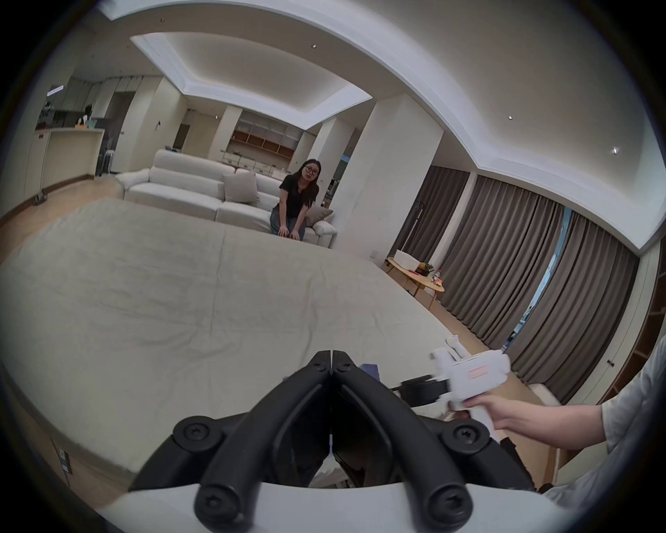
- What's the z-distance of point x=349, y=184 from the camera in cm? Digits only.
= 225
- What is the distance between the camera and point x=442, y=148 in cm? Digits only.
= 256
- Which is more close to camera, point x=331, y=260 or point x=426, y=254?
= point x=331, y=260
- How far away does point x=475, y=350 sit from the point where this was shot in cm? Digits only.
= 208
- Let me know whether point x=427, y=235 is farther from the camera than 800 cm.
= No
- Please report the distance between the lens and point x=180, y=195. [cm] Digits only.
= 156
